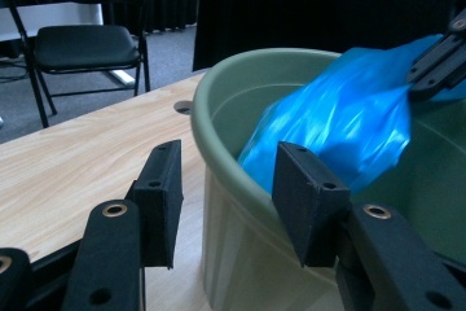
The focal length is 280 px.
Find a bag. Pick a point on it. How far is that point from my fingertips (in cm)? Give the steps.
Where the fingertips would meet: pixel (227, 174), depth ≈ 11.4 cm
Bag: pixel (344, 123), depth ≈ 18.4 cm
Ahead = object depth - fingertip depth = 18.4 - 11.4 = 7.0 cm
Right of the fingertips ≈ 8.4 cm
Down from the fingertips ≈ -2.9 cm
Total distance = √(ahead² + right² + down²) = √(7.0² + 8.4² + (-2.9)²) = 11.3 cm
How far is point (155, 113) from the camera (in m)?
0.498
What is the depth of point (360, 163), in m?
0.176
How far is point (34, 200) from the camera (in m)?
0.333
